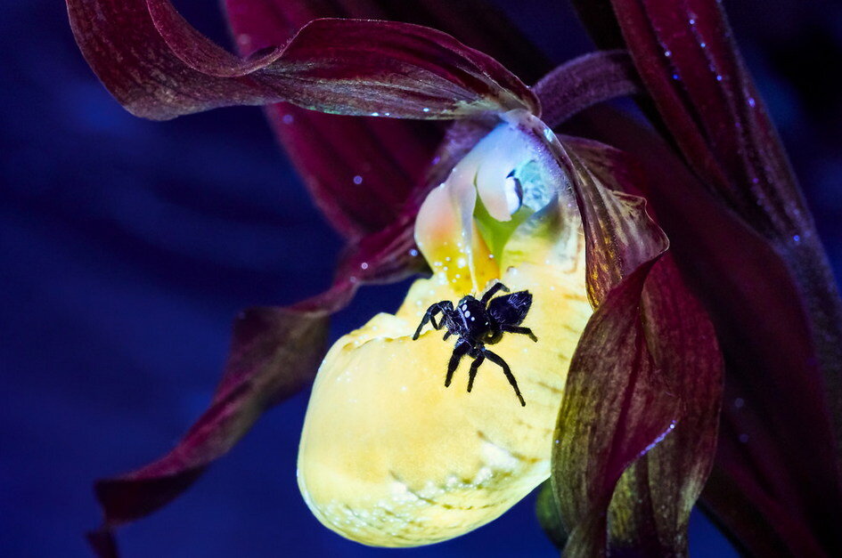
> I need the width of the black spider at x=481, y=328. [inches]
0.4
